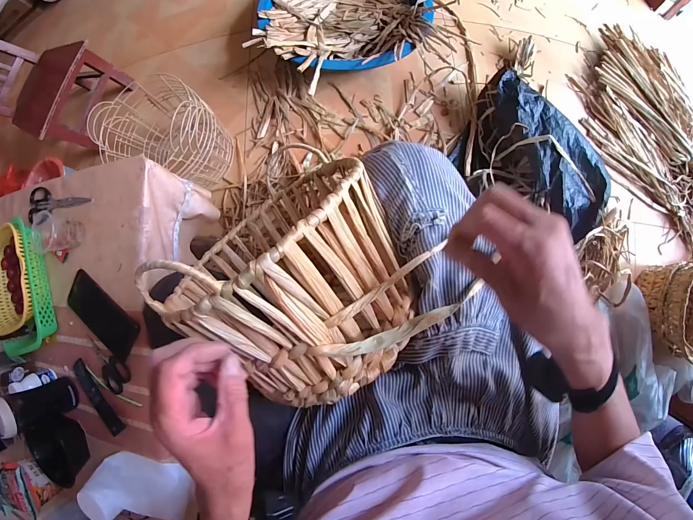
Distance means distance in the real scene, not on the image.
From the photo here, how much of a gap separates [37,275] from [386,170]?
0.592 metres

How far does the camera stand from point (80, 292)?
567 mm

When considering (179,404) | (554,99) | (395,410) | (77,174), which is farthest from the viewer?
(554,99)

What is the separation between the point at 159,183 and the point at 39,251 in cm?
28.3

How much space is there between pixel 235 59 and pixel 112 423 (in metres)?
0.991

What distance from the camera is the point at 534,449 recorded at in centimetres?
33.1

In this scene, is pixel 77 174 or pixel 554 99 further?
pixel 554 99

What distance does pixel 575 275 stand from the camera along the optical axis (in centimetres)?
21.5

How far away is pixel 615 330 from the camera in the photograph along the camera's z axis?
0.723 metres

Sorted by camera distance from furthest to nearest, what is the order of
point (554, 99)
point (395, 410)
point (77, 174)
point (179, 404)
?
point (554, 99), point (77, 174), point (395, 410), point (179, 404)

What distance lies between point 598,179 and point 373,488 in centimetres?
84.6

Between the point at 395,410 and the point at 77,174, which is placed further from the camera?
the point at 77,174

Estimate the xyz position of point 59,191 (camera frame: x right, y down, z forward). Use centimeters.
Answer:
(-51.1, -13.8, 44.8)

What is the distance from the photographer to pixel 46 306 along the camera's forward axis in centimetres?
42.4

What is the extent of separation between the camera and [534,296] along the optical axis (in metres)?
0.212

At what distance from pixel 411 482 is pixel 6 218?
33.72 inches

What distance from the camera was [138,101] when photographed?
66.6 centimetres

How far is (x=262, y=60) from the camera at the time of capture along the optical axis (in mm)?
865

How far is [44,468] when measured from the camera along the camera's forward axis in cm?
38.4

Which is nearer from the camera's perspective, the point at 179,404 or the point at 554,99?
the point at 179,404

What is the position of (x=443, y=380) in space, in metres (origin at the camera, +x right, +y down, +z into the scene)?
(0.114, 0.133, 0.361)

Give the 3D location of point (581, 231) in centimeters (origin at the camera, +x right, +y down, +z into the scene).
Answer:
(59.1, -7.9, 70.1)

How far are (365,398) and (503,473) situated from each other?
0.578ft
